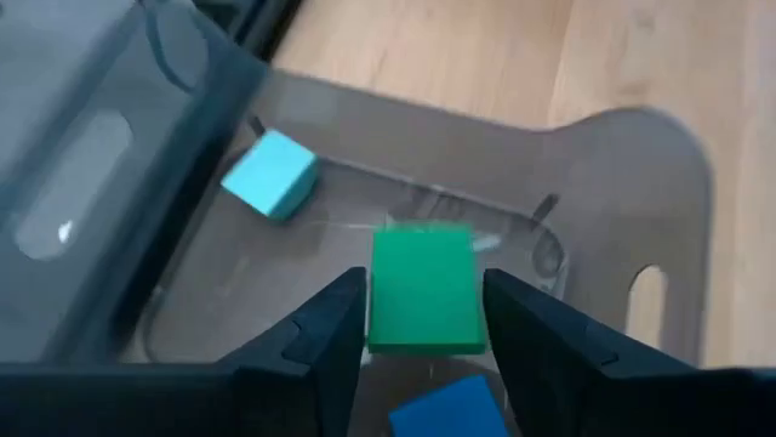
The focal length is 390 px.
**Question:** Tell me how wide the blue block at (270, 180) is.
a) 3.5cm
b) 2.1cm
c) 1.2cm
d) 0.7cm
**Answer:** a)

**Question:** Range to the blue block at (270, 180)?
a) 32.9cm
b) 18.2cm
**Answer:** b)

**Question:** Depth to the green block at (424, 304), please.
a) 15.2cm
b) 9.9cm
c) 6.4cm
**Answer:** b)

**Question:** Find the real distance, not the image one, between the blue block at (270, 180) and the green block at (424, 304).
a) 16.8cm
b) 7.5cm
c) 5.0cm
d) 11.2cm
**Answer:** d)

